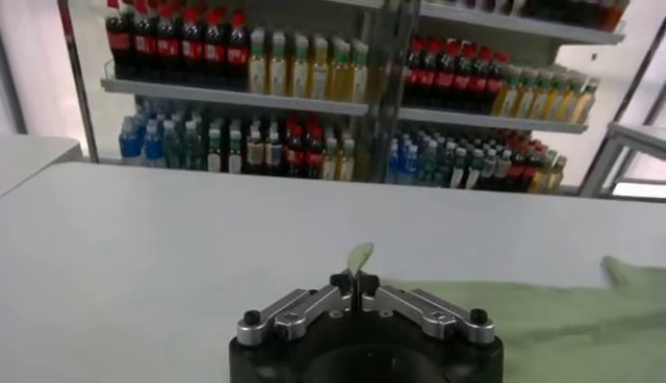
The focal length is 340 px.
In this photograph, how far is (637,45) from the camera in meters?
1.49

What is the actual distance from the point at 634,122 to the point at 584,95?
42.77 inches

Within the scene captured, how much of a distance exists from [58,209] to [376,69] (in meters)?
1.01

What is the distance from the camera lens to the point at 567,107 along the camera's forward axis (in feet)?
4.50

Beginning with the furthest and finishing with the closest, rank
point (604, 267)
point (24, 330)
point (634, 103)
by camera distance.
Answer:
point (634, 103) → point (604, 267) → point (24, 330)

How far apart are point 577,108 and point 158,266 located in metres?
1.62

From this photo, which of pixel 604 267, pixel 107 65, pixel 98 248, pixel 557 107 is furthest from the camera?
pixel 557 107

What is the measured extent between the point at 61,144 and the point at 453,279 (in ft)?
1.78

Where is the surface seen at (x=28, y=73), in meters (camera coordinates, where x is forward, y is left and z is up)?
(1.516, 1.377, 0.543)

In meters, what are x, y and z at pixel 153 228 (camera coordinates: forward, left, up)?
(0.344, 0.185, -0.034)

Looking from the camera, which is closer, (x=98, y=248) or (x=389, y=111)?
(x=98, y=248)

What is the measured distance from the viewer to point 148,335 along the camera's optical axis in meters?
0.24

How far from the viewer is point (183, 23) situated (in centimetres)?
103.1

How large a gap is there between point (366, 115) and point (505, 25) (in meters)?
0.58

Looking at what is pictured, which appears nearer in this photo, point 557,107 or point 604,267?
point 604,267

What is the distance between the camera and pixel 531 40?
1.53 meters

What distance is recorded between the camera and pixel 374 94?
1174 millimetres

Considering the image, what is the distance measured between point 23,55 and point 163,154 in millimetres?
957

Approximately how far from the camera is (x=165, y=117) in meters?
1.22

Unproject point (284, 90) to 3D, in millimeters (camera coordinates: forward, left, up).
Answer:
(1172, 177, 360)

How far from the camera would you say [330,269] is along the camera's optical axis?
1.088ft

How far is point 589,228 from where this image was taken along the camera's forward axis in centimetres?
49.5

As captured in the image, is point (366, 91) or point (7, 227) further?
point (366, 91)
